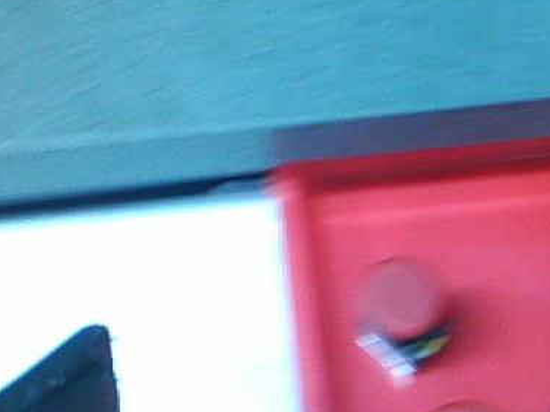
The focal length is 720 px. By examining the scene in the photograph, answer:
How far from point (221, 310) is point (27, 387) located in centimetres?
32.0

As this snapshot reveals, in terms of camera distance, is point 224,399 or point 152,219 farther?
point 152,219

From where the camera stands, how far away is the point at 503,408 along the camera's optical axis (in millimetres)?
369

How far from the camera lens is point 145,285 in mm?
427

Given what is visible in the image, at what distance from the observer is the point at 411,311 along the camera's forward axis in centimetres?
32.0

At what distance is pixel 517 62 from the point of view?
35.1 centimetres

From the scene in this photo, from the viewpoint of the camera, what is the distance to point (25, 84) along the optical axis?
38.1cm

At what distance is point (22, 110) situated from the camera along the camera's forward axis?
14.72 inches

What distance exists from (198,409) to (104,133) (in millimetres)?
152

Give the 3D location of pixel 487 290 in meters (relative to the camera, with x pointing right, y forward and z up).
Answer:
(0.119, 0.396, -0.047)

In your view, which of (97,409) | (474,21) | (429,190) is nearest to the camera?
(97,409)

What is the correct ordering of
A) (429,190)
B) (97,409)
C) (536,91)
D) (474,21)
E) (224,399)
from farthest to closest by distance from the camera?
(429,190) > (224,399) > (474,21) > (536,91) > (97,409)

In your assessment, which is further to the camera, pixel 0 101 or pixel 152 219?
pixel 152 219

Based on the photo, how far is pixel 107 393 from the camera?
0.110m

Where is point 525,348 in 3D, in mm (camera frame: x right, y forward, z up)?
(134, 380, -77)

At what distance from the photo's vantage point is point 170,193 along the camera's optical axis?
450mm

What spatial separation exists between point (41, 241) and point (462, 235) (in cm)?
25.0

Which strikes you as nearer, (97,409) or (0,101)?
(97,409)

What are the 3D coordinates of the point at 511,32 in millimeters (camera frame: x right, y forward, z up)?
(121, 359, 89)

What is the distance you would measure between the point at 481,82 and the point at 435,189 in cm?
9.3

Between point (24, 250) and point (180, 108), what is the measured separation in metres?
0.150

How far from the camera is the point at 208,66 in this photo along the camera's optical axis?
0.372 metres

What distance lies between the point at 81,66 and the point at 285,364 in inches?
7.51
